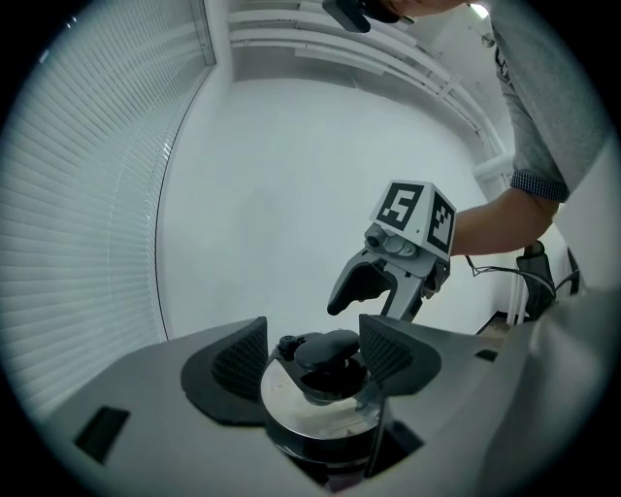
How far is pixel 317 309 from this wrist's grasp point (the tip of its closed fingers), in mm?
626

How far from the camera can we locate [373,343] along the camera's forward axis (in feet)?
0.244

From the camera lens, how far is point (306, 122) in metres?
0.771

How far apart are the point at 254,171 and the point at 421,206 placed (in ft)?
2.577

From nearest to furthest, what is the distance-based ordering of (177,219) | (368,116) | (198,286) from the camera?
(177,219)
(198,286)
(368,116)

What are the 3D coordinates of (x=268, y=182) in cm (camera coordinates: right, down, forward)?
(-22.2, -33.1, 69.6)

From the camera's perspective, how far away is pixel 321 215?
72.8cm

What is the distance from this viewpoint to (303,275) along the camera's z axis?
686 mm

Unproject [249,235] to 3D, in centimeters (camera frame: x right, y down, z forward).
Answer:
(-29.2, -5.3, 65.8)

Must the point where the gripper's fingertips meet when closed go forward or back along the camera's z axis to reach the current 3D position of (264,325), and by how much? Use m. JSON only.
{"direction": "back", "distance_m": 0.030}

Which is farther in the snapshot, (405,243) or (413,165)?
(413,165)

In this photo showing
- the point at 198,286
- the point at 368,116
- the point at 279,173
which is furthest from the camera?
the point at 368,116

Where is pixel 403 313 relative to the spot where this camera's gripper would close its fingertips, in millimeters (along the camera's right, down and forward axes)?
(81, 11, 12)

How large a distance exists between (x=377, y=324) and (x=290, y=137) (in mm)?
975

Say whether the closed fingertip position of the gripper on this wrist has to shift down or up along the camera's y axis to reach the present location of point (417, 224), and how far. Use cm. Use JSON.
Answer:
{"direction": "up", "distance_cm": 7.3}

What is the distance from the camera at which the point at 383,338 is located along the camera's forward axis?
6.5 centimetres

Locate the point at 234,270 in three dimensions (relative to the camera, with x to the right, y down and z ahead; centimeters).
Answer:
(-36.1, 11.1, 63.1)

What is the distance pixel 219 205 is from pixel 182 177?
22.0 cm

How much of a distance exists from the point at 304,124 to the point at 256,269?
0.909 m

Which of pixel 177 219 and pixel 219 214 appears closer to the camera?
pixel 177 219

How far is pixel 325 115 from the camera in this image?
804 mm

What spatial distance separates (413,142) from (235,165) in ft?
4.543

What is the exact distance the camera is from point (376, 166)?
82.4cm

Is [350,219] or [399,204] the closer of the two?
[399,204]

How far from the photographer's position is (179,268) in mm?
445

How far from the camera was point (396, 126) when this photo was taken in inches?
36.28

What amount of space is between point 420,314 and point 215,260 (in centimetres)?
121.0
